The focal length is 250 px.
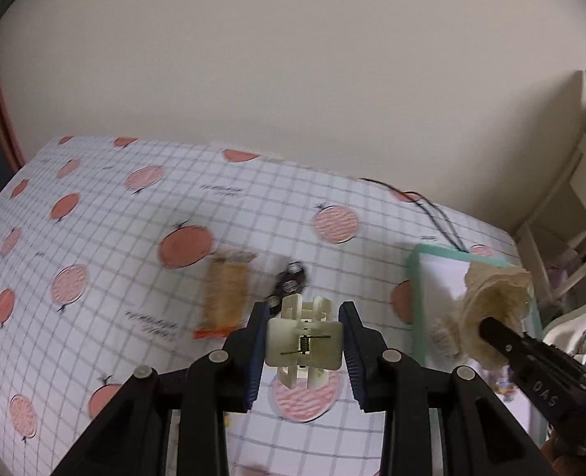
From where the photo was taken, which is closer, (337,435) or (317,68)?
(337,435)

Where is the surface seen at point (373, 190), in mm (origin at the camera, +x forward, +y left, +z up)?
(394, -131, 79)

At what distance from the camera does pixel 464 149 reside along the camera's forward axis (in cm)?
36.9

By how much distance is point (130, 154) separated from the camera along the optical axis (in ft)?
1.340

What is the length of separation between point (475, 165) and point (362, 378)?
492mm

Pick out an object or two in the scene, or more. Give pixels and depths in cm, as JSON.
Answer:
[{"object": "small black toy car", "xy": [288, 285], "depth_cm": 24.2}, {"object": "snack bar", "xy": [224, 295], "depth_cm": 23.5}, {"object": "checked tablecloth", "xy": [97, 225], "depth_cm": 29.7}]

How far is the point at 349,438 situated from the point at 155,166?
0.479m

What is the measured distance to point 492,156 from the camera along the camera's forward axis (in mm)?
353

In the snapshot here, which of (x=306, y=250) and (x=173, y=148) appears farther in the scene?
(x=173, y=148)

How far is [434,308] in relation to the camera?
264 mm

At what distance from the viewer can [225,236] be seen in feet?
1.014

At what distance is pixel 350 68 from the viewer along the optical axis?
334 mm

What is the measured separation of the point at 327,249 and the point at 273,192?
4.73 inches

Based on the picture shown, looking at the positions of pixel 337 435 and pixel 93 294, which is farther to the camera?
pixel 93 294

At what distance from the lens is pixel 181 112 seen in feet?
1.512

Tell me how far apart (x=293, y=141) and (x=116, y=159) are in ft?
1.185

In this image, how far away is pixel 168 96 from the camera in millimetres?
434

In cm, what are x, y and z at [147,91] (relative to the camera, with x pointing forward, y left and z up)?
(42.8, 33.1, 33.2)
